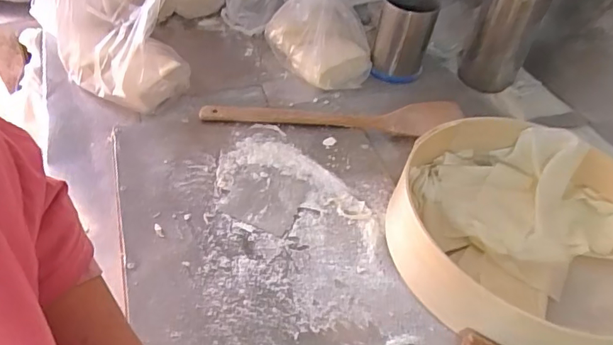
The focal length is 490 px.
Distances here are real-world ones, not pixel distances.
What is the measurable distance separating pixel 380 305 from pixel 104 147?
43.1 centimetres

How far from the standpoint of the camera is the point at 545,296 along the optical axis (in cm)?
55.1

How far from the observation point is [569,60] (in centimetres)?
82.1

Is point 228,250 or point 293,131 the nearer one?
point 228,250

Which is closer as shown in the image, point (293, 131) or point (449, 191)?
point (449, 191)

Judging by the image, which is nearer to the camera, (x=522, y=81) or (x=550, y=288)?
(x=550, y=288)

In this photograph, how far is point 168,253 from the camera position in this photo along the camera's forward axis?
1.803ft

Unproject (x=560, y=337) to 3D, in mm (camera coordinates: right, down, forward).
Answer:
(222, 147, 464)

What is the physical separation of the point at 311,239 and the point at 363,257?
0.06 metres

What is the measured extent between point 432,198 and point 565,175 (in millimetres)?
176

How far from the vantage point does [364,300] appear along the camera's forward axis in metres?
0.53

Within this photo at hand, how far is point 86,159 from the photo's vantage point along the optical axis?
0.68m

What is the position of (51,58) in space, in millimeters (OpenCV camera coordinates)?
(-443, -199, 809)

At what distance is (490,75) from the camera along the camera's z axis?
850mm

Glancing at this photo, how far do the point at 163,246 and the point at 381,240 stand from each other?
25.6 cm

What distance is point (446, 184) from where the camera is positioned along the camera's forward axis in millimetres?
638

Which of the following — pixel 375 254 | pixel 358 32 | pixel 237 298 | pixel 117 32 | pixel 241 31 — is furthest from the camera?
pixel 241 31

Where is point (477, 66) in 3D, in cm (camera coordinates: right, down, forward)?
(28.0, -17.6, 86.4)

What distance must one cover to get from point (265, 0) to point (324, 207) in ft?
1.51

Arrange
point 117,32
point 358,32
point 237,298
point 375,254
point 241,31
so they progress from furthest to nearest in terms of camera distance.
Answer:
point 241,31, point 358,32, point 117,32, point 375,254, point 237,298

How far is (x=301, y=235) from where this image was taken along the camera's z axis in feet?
1.91

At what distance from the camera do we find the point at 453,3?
907 mm

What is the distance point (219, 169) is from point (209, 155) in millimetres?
31
